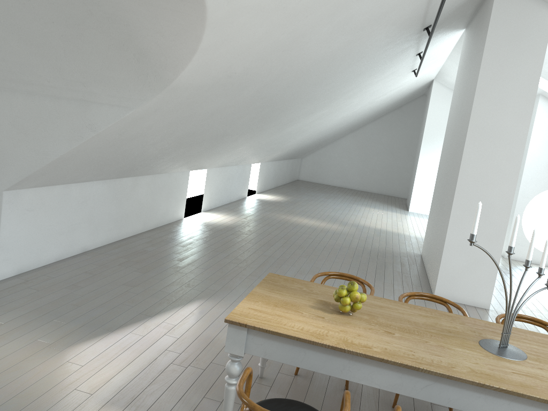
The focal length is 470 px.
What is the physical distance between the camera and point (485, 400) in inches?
94.0

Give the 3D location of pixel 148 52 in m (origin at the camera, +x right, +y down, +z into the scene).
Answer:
(-0.97, -1.07, 3.68)

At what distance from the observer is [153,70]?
3853 millimetres

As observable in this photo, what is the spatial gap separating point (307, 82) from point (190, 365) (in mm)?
4101

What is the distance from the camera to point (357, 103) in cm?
1108

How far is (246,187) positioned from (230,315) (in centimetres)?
998

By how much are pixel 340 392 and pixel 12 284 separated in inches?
130

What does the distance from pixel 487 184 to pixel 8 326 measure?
5491 mm

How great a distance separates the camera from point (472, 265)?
6.20m

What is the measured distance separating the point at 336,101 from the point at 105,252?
5338mm

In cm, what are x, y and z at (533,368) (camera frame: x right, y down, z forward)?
(143, 98, 262)

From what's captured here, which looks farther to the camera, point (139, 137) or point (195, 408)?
point (139, 137)

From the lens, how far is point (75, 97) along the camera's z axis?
4.24 meters

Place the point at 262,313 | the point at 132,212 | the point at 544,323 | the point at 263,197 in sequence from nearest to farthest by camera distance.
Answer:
the point at 262,313 → the point at 544,323 → the point at 132,212 → the point at 263,197

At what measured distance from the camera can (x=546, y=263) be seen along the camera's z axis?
31.7 ft

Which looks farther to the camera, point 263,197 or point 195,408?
point 263,197

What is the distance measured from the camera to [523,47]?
583cm

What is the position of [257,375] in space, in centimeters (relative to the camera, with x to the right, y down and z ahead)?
(-13, 142, 365)

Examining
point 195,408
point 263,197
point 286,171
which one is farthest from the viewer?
point 286,171

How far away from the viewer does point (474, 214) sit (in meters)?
6.14

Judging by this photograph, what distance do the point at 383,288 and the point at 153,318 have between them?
3.28 metres

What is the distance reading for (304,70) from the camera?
571cm

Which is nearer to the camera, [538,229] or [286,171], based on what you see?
[538,229]
